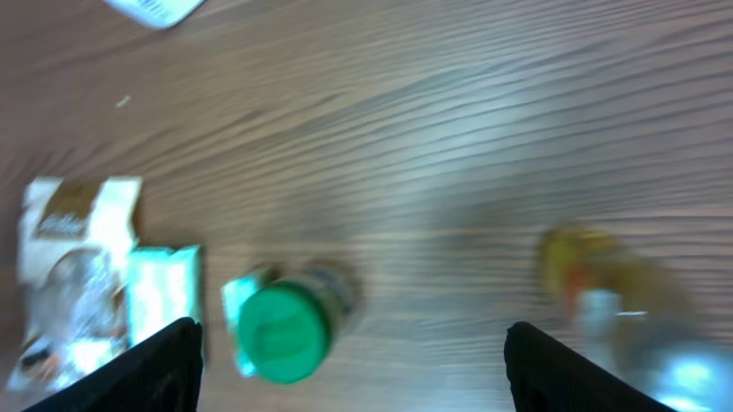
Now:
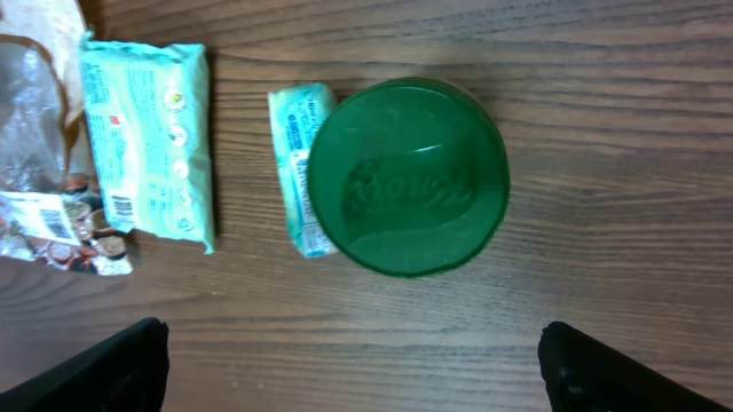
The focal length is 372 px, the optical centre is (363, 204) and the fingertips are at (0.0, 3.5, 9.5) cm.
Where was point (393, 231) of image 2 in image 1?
[277, 359]
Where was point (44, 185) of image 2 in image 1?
[96, 336]
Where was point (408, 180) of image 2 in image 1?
[279, 334]
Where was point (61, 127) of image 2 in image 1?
[110, 298]
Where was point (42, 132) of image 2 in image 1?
[99, 302]
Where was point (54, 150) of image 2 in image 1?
[105, 312]
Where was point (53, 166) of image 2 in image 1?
[104, 322]
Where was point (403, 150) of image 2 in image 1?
[277, 319]
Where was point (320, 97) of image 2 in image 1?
[252, 283]
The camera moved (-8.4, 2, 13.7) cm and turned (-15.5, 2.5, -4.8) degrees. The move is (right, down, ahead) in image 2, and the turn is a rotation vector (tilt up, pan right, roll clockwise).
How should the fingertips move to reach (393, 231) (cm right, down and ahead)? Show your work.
In image 1: (277, 359)
Lens distortion: small
With the camera's turn undone = (277, 359) rotated by (15.5, -2.5, 4.8) degrees = (258, 244)
Parallax in x = 258 - 393 = -135 px
Pixels from centre = 258 - 363 = -105 px
Depth = (focal length · move right - pixels from centre · move ahead) / parallax = (372 · (-8.4) - (-105) · 13.7) / (-135) = (-3124.8 - (-1438.5)) / (-135) = -1686.3 / (-135) = 12.5 cm
Right of the camera = (x - centre x) · depth / focal length = (393 - 363) · 12.5 / 372 = 1.0 cm
Down from the camera = (y - centre y) · depth / focal length = (231 - 204) · 12.5 / 372 = 0.9 cm
Offset = (right, down, depth) - fingertips = (1.0, 0.9, 12.5) - (0.0, 3.5, 9.5) = (1.0, -2.6, 3.0) cm
If I closed now, would that point be between the fingertips? no
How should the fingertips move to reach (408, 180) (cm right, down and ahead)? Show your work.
In image 1: (279, 334)
Lens distortion: small
With the camera's turn undone = (279, 334) rotated by (15.5, -2.5, 4.8) degrees = (260, 222)
Parallax in x = 260 - 408 = -148 px
Pixels from centre = 260 - 363 = -103 px
Depth = (focal length · move right - pixels from centre · move ahead) / parallax = (372 · (-8.4) - (-103) · 13.7) / (-148) = (-3124.8 - (-1411.1)) / (-148) = -1713.7 / (-148) = 11.6 cm
Right of the camera = (x - centre x) · depth / focal length = (408 - 363) · 11.6 / 372 = 1.4 cm
Down from the camera = (y - centre y) · depth / focal length = (180 - 204) · 11.6 / 372 = -0.7 cm
Offset = (right, down, depth) - fingertips = (1.4, -0.7, 11.6) - (0.0, 3.5, 9.5) = (1.4, -4.2, 2.1) cm
If I closed now, would that point be between the fingertips? no
